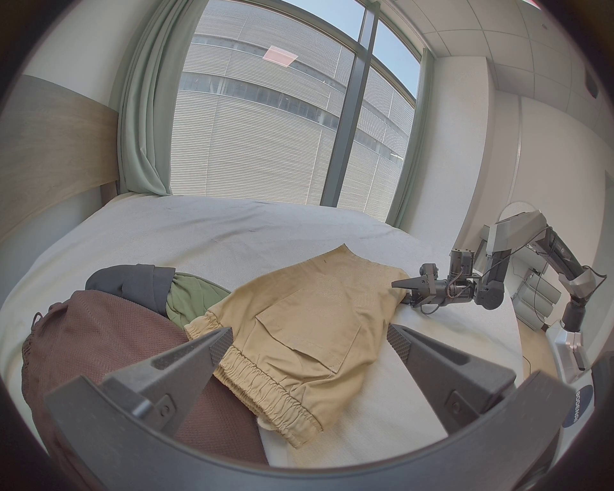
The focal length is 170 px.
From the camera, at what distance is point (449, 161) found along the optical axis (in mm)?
1378

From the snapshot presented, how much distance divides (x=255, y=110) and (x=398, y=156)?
170.8 cm

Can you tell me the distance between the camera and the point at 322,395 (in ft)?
0.389

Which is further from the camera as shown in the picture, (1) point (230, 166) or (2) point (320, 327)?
(1) point (230, 166)

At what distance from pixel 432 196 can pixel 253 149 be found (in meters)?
1.941

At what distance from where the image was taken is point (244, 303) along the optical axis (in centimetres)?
19.4

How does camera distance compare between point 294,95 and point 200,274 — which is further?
point 294,95

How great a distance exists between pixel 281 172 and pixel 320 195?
46.5 centimetres

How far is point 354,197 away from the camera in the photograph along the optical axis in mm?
1662

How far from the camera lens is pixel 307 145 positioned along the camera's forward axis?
4.093 ft

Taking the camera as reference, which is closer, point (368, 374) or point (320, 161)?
point (368, 374)

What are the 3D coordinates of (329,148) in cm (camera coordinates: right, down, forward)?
(20.7, -89.3, 137.4)

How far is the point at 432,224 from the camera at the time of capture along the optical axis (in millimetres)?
1656

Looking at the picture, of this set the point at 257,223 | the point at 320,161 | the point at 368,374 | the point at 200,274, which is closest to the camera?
the point at 368,374

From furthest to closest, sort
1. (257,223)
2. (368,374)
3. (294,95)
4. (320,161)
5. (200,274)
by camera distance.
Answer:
(320,161) → (294,95) → (257,223) → (200,274) → (368,374)

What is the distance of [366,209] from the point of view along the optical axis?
1.830 metres

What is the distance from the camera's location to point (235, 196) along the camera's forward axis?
111.8 centimetres

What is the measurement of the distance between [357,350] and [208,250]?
379mm

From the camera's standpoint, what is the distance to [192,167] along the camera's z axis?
2.832ft

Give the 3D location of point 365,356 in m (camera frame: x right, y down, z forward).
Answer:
(0.075, 0.142, 0.180)

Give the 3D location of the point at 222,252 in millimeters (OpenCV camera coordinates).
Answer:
(-208, 15, 382)

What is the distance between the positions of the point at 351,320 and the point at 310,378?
0.388 feet

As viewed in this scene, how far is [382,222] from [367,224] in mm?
332
